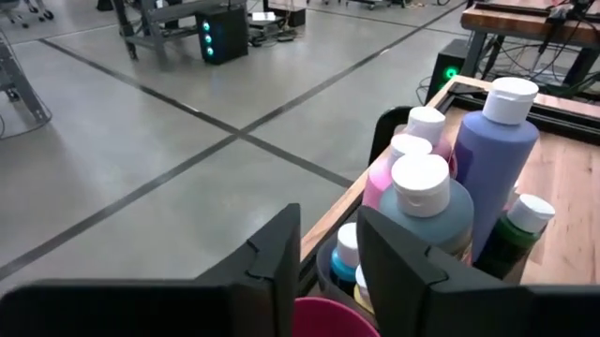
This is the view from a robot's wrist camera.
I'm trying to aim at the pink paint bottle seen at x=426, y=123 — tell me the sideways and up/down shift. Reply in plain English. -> Slide 84 mm right and 11 mm up.
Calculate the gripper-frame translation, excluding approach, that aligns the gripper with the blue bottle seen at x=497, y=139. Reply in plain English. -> That's 122 mm right and 6 mm up.
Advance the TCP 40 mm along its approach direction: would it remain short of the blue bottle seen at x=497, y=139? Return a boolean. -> true
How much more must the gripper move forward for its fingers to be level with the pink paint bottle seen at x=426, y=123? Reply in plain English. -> Around 132 mm to go.
